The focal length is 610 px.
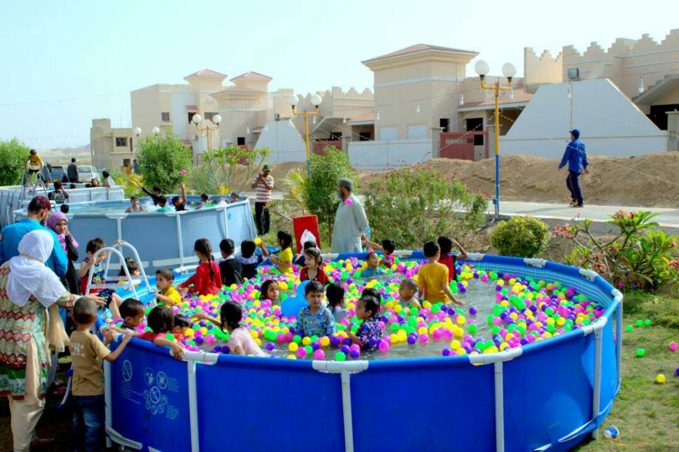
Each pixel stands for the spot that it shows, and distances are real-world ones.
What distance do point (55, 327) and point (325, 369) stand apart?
2.56 metres

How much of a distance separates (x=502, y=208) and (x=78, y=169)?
2320cm

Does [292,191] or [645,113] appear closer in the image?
[292,191]

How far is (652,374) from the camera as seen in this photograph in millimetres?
6117

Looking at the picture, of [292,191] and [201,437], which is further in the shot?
[292,191]

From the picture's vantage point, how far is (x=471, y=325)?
7.13 meters

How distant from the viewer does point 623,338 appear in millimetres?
7234

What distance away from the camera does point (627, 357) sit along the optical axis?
21.8 ft

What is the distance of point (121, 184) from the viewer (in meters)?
25.5

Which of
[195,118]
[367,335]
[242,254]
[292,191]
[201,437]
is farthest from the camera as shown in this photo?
[195,118]

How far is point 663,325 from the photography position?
754 cm

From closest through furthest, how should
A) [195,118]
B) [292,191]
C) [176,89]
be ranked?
[292,191]
[195,118]
[176,89]

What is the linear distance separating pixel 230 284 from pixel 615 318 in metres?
5.38

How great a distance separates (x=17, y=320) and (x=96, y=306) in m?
0.60

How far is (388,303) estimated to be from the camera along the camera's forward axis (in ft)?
26.0

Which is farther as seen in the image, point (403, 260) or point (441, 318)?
point (403, 260)

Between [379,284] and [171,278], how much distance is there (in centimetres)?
315

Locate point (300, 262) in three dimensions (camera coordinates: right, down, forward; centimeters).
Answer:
(-65, 60, 1014)

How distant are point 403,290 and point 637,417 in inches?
115

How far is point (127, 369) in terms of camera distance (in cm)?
487

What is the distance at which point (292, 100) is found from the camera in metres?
20.2

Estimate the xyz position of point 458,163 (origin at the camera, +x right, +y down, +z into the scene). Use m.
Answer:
(4.78, -2.50, 24.73)

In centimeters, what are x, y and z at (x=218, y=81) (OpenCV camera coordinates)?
(-1157, -1379, 5862)
